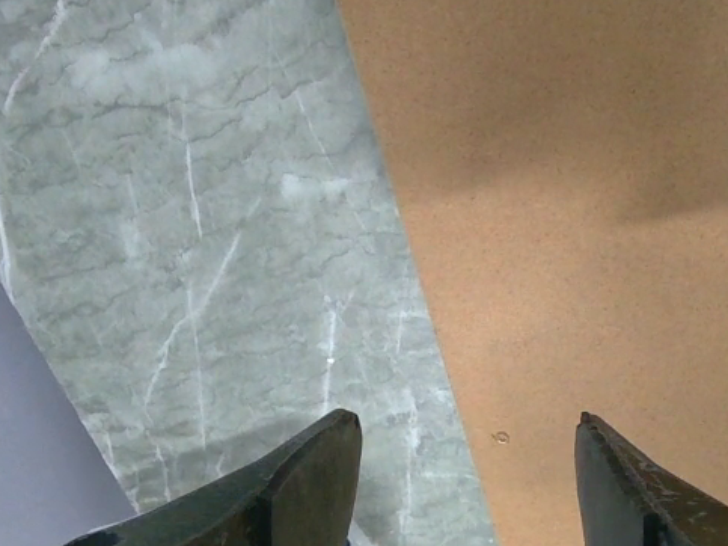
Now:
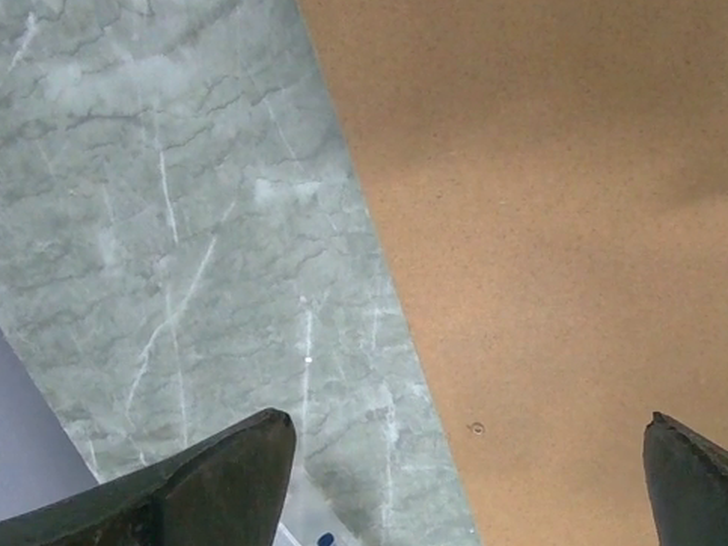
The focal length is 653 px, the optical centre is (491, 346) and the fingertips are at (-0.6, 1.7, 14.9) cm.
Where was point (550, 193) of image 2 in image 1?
[589, 198]
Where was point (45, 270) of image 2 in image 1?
[67, 261]
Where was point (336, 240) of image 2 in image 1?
[364, 239]
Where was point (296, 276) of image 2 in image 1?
[322, 275]
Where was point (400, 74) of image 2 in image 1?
[436, 69]
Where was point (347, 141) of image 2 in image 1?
[379, 137]
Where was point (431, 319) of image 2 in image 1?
[459, 323]
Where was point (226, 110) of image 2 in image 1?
[255, 102]
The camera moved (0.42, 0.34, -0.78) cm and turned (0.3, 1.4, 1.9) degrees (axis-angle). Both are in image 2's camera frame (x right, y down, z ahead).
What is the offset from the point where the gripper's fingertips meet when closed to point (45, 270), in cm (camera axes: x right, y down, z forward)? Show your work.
Same point in image 1: (67, 261)
Lens distortion: small
Without the rotation = (67, 261) rotated by (-0.3, -1.4, -1.9) degrees = (42, 278)
Parallax in y = 278 - 270 = 8 px, too small to triangulate
Estimated depth ~ 23.9 cm
Right of the camera ~ -16.5 cm
Down from the camera ~ -2.8 cm
From the fingertips = (right, down, depth) - fingertips = (-16.5, -2.8, 23.9) - (-0.6, 1.7, 14.9) = (-15.9, -4.5, 9.0) cm
Would closing now pinch that exact spot? no
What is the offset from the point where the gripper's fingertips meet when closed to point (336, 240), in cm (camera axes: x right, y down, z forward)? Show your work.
Same point in image 1: (364, 239)
Lens distortion: small
Without the rotation = (364, 239) rotated by (-0.3, -1.4, -1.9) degrees = (344, 247)
Parallax in x = 344 - 336 = 8 px, too small to triangulate
Estimated depth ~ 21.8 cm
Right of the camera = (x - centre x) * depth / focal length = (336 - 491) * 21.8 / 653 = -5.2 cm
Down from the camera = (y - centre y) * depth / focal length = (240 - 346) * 21.8 / 653 = -3.5 cm
From the fingertips = (right, down, depth) - fingertips = (-5.2, -3.5, 21.8) - (-0.6, 1.7, 14.9) = (-4.6, -5.2, 6.9) cm
Would closing now pinch that exact spot? no
